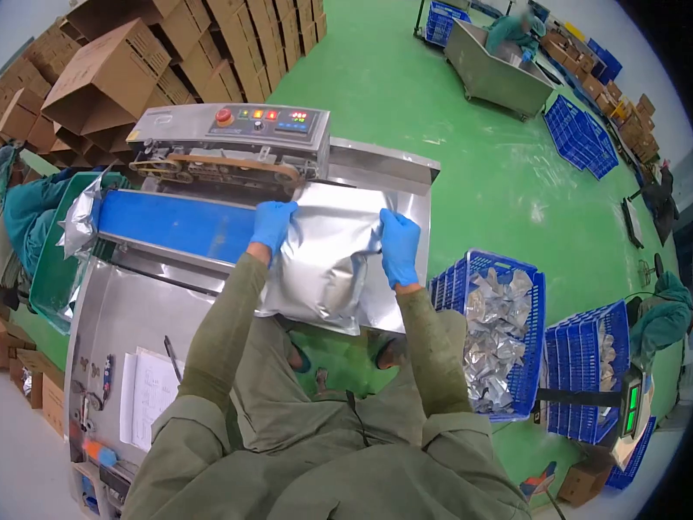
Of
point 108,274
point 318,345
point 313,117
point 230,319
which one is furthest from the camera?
point 318,345

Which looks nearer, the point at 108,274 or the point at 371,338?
the point at 108,274

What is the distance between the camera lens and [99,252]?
1.889 ft

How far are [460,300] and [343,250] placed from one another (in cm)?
61.7

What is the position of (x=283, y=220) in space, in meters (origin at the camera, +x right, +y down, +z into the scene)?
(-0.114, -0.073, 0.474)

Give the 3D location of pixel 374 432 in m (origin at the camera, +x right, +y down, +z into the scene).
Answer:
(0.078, 0.391, 0.519)

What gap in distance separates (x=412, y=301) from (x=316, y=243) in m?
0.19

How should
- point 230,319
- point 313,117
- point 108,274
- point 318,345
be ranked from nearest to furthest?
1. point 230,319
2. point 313,117
3. point 108,274
4. point 318,345

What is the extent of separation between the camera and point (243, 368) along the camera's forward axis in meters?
0.51

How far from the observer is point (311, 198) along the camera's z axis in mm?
531

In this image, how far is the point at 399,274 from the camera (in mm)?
429

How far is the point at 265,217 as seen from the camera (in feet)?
1.52

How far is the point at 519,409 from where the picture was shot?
29.99 inches

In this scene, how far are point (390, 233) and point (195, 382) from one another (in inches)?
15.24

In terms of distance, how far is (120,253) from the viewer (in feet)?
2.14

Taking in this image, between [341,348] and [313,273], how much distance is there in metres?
0.67

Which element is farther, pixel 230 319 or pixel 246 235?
pixel 246 235

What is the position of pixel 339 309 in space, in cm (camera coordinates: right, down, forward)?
(-1.3, 8.9, 48.1)

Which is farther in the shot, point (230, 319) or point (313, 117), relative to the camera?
point (313, 117)

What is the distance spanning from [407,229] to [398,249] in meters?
0.05

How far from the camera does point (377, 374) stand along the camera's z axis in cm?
105.4

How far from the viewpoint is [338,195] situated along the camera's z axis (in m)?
0.52

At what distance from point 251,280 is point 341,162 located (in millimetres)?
616
